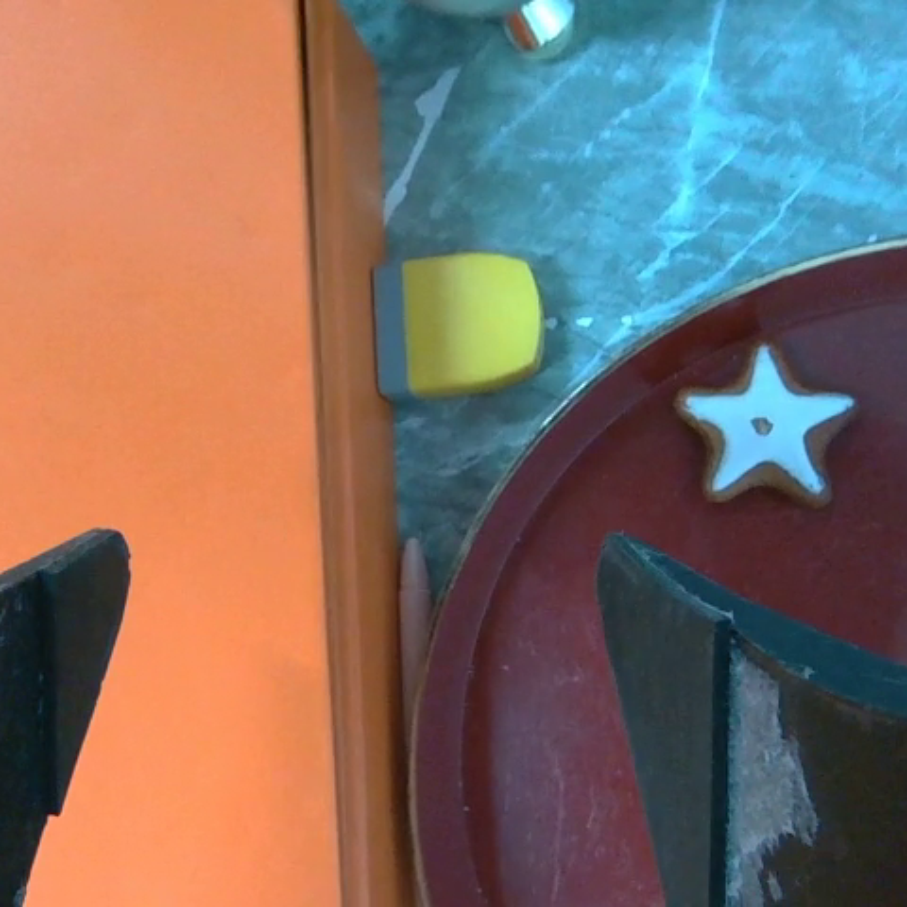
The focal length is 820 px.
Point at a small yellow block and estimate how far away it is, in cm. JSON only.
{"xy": [462, 322], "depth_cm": 25.5}
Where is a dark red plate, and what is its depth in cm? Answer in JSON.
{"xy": [900, 624], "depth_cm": 22.9}
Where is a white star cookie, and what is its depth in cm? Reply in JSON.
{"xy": [764, 418], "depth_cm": 23.4}
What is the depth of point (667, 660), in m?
0.112
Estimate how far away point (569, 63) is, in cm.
27.6
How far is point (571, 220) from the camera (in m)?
0.271
